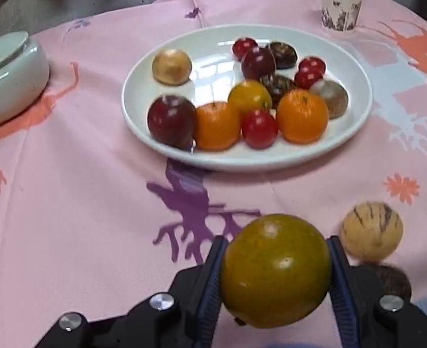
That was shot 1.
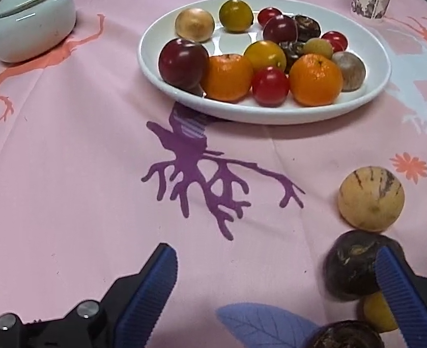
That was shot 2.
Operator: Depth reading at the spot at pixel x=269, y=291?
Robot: about 16.6cm
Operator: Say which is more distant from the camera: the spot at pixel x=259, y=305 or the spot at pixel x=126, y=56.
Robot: the spot at pixel x=126, y=56
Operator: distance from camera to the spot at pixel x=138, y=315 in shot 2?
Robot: about 8.6cm
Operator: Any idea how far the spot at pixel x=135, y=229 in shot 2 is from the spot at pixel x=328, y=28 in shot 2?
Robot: about 32.0cm
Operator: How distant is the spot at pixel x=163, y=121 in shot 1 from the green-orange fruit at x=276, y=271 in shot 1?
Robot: about 16.5cm
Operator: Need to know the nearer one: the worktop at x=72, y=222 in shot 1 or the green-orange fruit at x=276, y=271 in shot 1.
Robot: the green-orange fruit
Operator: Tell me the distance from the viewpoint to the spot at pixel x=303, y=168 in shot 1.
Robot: about 25.3cm
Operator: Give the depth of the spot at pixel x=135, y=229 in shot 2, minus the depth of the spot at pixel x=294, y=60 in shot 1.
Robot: -14.8cm
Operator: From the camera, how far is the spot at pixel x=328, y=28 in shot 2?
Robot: about 33.8cm
